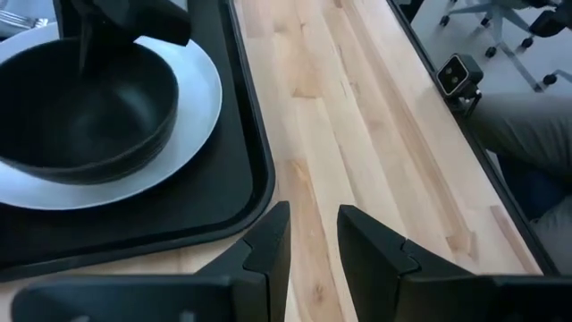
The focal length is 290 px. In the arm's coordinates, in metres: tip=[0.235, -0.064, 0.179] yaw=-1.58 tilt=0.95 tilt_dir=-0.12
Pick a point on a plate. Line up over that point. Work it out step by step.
Plate: pixel (29, 192)
Where the gripper would land: (269, 295)
Gap right in the image ≈ -0.221 m
Gap up in the image ≈ 0.076 m
Image right, in the arm's axes = (cos(yaw), sin(yaw)) = (cos(-1.58), sin(-1.58)) = (-0.009, -1.000)
Image up, in the arm's axes = (-sin(yaw), cos(yaw)) = (1.000, -0.009)
Move = gap right · image right + gap up · image up = -0.221 · (-0.009, -1.000) + 0.076 · (1.000, -0.009) = (0.078, 0.220) m
Target = tip + move = (0.235, -0.064) + (0.078, 0.220) = (0.313, 0.156) m
Distance to move = √(0.078² + 0.220²) = 0.233 m
Already lined up (within 0.02 m)? 0.233 ≥ 0.02, so no
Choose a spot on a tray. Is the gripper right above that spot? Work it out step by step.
Tray: pixel (211, 199)
Where the gripper would land: (269, 295)
Gap right in the image ≈ -0.063 m
Gap up in the image ≈ 0.086 m
Image right, in the arm's axes = (cos(yaw), sin(yaw)) = (cos(-1.58), sin(-1.58)) = (-0.009, -1.000)
Image up, in the arm's axes = (-sin(yaw), cos(yaw)) = (1.000, -0.009)
Move = gap right · image right + gap up · image up = -0.063 · (-0.009, -1.000) + 0.086 · (1.000, -0.009) = (0.087, 0.062) m
Target = tip + move = (0.235, -0.064) + (0.087, 0.062) = (0.322, -0.002) m
Distance to move = √(0.087² + 0.062²) = 0.107 m
Lined up (within 0.02 m)? 0.107 ≥ 0.02, so no
